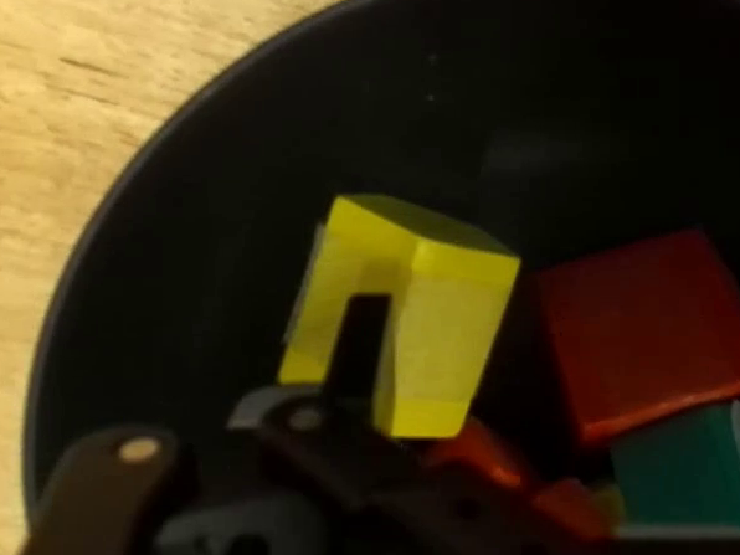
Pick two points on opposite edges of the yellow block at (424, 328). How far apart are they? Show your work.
True size: about 3.9 cm
Endpoints: (303, 285), (491, 352)
Size in the image = sqrt((491 - 303)^2 + (352 - 285)^2) = 200 px
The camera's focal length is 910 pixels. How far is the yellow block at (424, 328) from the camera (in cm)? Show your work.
Distance from the camera = focal length * true size / size in the image = 910 * 3.9 / 200 = 17.7 cm
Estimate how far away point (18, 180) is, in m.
0.200
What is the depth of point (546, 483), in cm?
21.0
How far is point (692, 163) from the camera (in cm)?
19.7
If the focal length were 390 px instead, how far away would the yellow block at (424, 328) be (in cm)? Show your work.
Distance from the camera = focal length * true size / size in the image = 390 * 3.9 / 200 = 7.6 cm
